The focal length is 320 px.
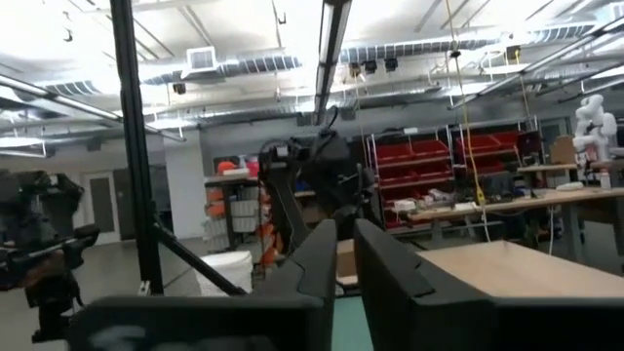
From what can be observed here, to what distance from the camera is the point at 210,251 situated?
107.11 inches

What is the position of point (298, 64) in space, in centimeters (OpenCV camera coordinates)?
(-17.9, -137.1, 383.7)

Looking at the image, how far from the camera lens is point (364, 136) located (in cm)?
455.5

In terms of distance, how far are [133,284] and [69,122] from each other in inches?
114.79

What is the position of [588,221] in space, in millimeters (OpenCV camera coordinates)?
(2576, 420, 2909)

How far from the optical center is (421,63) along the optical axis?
174.38 inches

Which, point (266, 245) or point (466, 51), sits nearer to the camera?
point (266, 245)

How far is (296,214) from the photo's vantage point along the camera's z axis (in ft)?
2.585

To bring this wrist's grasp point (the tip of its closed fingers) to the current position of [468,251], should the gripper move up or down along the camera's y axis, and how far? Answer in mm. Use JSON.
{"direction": "down", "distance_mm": 99}

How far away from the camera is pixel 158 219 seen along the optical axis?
0.732 metres

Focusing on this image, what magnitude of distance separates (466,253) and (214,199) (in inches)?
98.98

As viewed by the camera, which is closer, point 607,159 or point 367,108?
point 607,159

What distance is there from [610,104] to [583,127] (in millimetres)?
2468

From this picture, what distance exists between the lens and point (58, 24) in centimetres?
300.4

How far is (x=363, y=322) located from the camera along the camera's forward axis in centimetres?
60.0

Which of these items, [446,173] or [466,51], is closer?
[466,51]

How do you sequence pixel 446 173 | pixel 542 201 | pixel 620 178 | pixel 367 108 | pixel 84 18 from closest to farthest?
pixel 542 201 < pixel 620 178 < pixel 84 18 < pixel 446 173 < pixel 367 108

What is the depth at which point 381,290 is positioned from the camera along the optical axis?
0.076 m

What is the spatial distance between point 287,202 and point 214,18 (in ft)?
10.129

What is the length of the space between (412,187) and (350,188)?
3820 millimetres

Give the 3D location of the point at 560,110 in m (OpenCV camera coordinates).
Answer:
(3.623, -0.974, 4.563)

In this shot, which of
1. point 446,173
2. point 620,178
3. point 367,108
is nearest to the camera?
point 620,178

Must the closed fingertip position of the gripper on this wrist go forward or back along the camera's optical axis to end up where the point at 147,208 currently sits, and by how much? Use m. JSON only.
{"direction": "forward", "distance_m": 0.598}

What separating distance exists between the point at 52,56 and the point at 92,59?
0.361 metres

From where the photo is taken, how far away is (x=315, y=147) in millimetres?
593

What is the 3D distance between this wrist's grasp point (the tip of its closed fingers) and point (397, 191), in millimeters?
4258

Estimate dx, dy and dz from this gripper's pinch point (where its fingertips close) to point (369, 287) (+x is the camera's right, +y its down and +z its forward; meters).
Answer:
(0.005, 0.012, -0.022)
